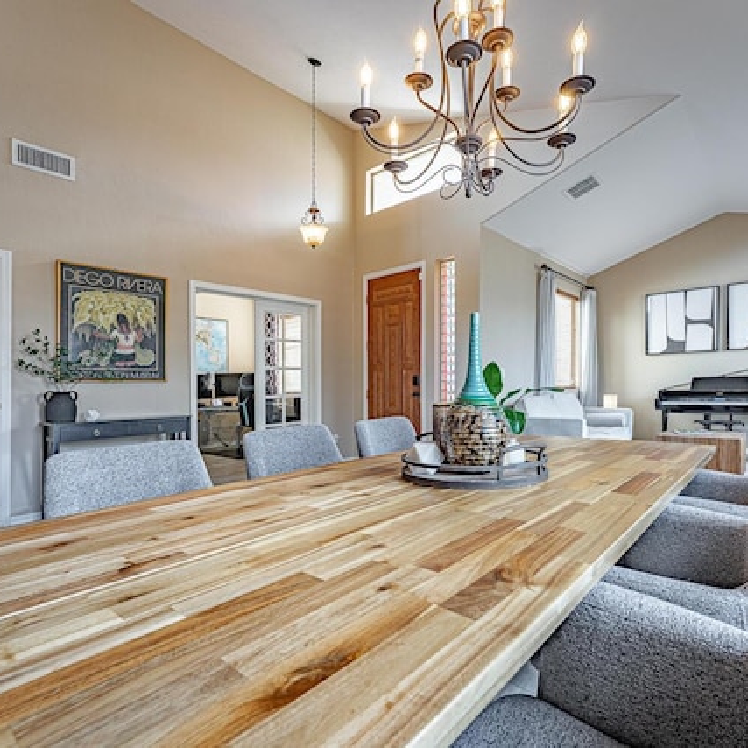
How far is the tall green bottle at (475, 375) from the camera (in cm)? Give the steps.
Edge pixels: (477, 312), (462, 405)
True size ≈ 27.8 cm
Size in the image = √((477 - 462)² + (405 - 312)²) = 94 px
Focal length ≈ 480 px
Distance from the camera = focal length · true size / size in the image = 480 · 27.8 / 94 = 142.0 cm
